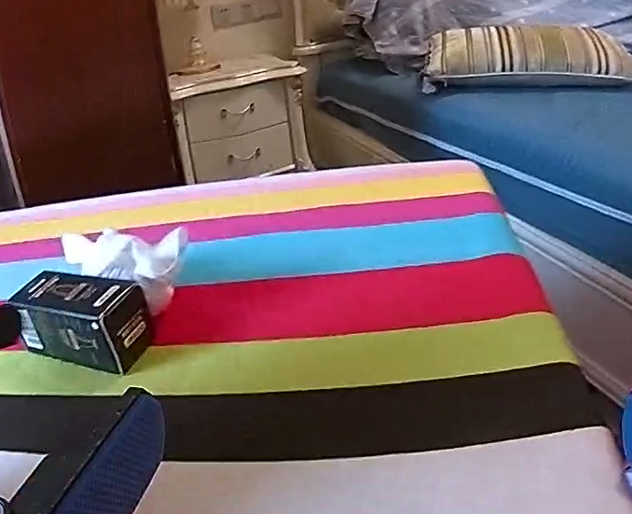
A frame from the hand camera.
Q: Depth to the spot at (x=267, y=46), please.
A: The depth of the spot at (x=267, y=46) is 2.003m.
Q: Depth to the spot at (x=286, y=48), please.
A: The depth of the spot at (x=286, y=48) is 2.027m.
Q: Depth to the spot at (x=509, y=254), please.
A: The depth of the spot at (x=509, y=254) is 0.355m.
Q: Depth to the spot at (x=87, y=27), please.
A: The depth of the spot at (x=87, y=27) is 0.759m.
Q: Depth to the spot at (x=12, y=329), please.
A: The depth of the spot at (x=12, y=329) is 0.231m.
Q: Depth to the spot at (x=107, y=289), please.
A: The depth of the spot at (x=107, y=289) is 0.305m.
